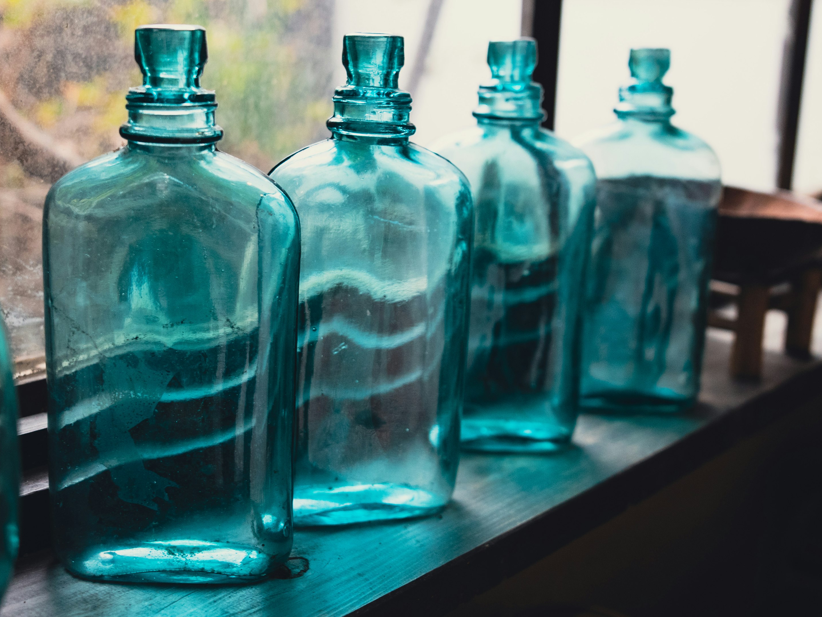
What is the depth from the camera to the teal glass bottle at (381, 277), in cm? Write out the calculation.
Edge pixels: (360, 33), (394, 518)
Physical span across the line of sight ≈ 26.9 cm
Span in the image = √((394 - 360)² + (518 - 33)²) = 486 px
Focal length ≈ 930 px
Depth = focal length · physical span / span in the image = 930 · 26.9 / 486 = 51.5 cm
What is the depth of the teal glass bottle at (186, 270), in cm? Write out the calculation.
Edge pixels: (168, 24), (168, 582)
Physical span across the line of sight ≈ 26.6 cm
Span in the image = 582 - 24 = 558 px
Depth = focal length · physical span / span in the image = 930 · 26.6 / 558 = 44.3 cm
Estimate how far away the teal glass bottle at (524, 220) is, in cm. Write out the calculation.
Edge pixels: (504, 41), (542, 451)
Physical span across the line of sight ≈ 28.5 cm
Span in the image = √((542 - 504)² + (451 - 41)²) = 412 px
Depth = focal length · physical span / span in the image = 930 · 28.5 / 412 = 64.3 cm
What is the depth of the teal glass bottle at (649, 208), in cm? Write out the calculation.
Edge pixels: (649, 48), (649, 411)
Physical span across the line of sight ≈ 29.2 cm
Span in the image = 411 - 48 = 363 px
Depth = focal length · physical span / span in the image = 930 · 29.2 / 363 = 74.8 cm
